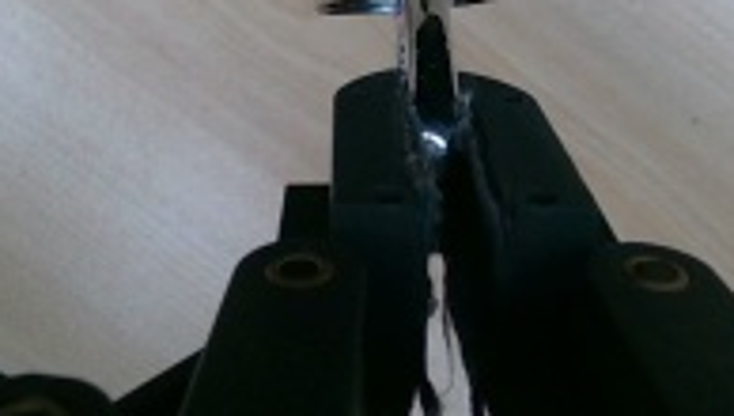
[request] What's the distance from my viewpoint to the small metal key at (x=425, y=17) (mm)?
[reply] 105 mm.
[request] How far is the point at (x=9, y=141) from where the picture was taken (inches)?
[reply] 8.8 in.
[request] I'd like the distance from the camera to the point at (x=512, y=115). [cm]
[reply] 9.7 cm.
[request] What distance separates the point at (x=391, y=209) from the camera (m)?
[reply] 0.080 m.
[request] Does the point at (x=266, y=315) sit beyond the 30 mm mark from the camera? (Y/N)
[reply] Y.
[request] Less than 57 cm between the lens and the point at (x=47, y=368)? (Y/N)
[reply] Y.
